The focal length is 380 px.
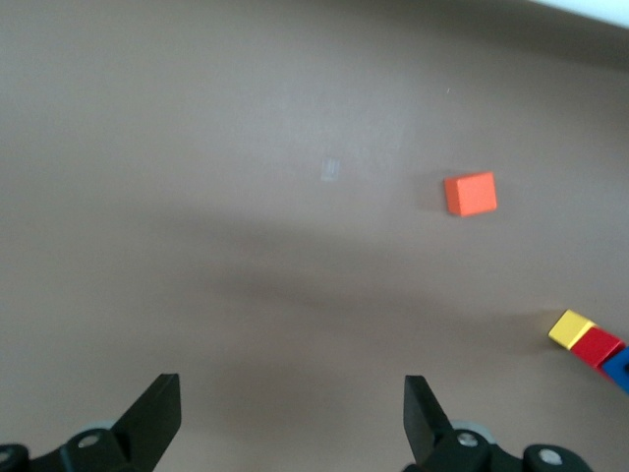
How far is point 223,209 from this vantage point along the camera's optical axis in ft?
1.780

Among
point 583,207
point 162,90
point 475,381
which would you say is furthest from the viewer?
point 475,381

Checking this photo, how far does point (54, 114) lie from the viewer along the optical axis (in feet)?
1.683

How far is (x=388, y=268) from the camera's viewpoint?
0.565 metres

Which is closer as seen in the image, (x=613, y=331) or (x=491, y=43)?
(x=491, y=43)

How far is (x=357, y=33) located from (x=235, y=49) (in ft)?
0.541

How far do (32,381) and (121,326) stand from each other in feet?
0.541

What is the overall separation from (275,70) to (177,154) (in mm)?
178

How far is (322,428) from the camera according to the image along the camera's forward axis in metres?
0.606

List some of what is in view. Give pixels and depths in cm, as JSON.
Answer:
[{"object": "orange cube", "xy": [471, 192], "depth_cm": 50.3}]

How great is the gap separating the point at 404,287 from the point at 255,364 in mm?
256

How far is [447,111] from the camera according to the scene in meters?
0.530

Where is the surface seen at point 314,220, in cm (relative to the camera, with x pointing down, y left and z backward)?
(-2.8, 0.4, -54.9)

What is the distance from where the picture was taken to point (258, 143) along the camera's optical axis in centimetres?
52.9

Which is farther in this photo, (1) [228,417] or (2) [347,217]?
(1) [228,417]

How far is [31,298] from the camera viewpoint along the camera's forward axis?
0.555 m

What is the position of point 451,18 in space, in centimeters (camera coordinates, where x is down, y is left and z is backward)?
(-30.0, -18.1, -50.9)

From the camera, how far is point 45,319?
0.561 metres
